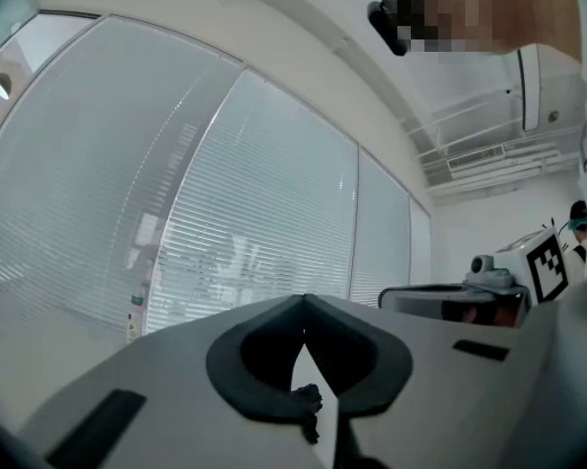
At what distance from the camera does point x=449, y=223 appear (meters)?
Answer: 2.542 meters
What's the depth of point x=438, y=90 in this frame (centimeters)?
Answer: 135.8 centimeters
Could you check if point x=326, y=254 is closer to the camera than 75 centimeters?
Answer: no
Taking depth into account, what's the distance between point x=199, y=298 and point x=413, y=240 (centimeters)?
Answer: 240.0 centimeters
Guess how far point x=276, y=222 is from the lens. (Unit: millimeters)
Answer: 877 millimeters
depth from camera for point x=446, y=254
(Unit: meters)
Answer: 2.496 meters
